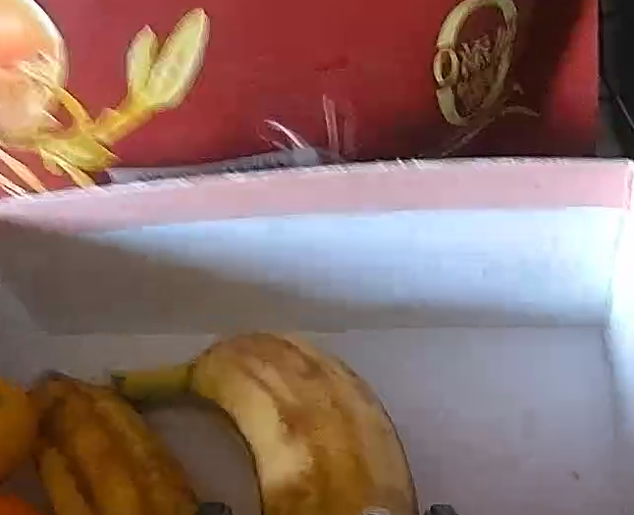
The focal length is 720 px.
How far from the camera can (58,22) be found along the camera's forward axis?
18.7cm

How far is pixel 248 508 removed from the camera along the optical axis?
17.9 centimetres

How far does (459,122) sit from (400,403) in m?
0.081

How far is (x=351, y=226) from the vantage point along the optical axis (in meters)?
0.187

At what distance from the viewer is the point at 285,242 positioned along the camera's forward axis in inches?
7.63

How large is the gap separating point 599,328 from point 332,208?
84 millimetres

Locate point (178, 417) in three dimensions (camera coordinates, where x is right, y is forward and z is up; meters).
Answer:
(-0.040, 0.205, -0.046)

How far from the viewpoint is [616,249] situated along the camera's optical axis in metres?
0.178

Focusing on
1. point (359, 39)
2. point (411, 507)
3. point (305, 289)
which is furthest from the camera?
point (305, 289)

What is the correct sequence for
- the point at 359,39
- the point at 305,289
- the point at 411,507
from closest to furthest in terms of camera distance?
the point at 411,507 → the point at 359,39 → the point at 305,289

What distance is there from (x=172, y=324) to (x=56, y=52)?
0.088m

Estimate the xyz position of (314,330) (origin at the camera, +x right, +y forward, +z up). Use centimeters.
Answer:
(-0.1, 21.3, -2.1)

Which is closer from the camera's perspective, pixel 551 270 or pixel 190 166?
pixel 551 270

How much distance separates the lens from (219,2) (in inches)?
6.98

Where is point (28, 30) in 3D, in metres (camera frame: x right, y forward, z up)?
(-0.081, 0.191, 0.066)

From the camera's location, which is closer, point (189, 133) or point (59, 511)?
point (59, 511)

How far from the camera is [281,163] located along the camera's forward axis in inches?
8.19

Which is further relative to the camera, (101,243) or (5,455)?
(101,243)

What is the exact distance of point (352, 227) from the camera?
187mm

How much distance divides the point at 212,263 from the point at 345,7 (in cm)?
7.8

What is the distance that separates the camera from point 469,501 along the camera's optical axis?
0.177 metres

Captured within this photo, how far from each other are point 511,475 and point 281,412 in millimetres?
63

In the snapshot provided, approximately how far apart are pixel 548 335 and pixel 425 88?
0.077m
